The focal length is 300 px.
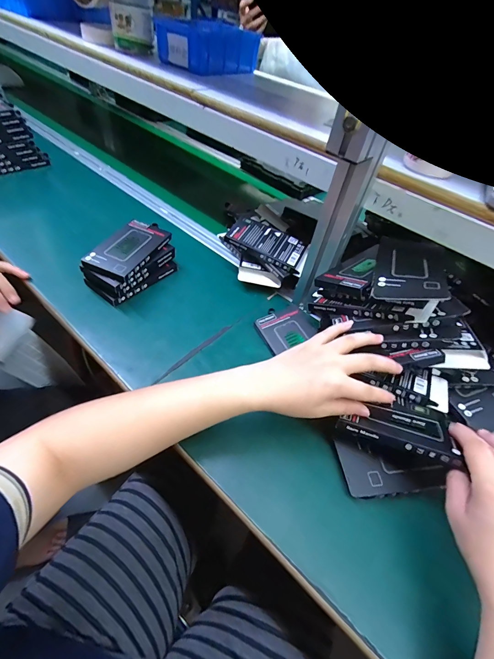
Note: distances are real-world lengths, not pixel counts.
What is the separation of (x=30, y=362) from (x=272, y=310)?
539 mm

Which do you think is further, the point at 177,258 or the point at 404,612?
the point at 177,258

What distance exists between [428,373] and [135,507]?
483mm

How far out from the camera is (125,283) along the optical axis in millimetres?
458

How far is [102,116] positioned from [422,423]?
1.444 metres

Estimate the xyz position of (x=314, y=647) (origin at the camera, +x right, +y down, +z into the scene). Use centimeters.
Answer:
(9.0, 42.6, 40.5)

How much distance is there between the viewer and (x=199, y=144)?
1007 mm

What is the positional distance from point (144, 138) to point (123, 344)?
1.123m

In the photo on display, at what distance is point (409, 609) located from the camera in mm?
280

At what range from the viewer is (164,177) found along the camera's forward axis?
4.466 ft

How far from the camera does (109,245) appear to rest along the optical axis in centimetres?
47.6

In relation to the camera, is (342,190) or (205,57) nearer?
(342,190)

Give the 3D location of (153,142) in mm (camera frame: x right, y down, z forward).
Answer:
(-380, -758, 1222)

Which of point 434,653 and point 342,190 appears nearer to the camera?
point 434,653

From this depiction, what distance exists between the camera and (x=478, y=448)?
0.907ft

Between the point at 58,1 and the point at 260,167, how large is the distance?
60.4 centimetres

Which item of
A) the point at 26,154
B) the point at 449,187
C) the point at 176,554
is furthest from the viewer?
the point at 26,154

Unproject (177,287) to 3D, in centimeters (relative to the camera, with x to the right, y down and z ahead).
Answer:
(-12.0, -7.2, 52.0)

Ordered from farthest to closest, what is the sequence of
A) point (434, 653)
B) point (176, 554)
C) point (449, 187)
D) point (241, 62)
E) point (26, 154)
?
point (26, 154)
point (241, 62)
point (176, 554)
point (449, 187)
point (434, 653)

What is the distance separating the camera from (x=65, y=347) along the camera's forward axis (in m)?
0.906

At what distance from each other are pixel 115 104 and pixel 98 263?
0.989 m

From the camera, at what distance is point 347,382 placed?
31.5 centimetres

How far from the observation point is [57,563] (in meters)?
0.430
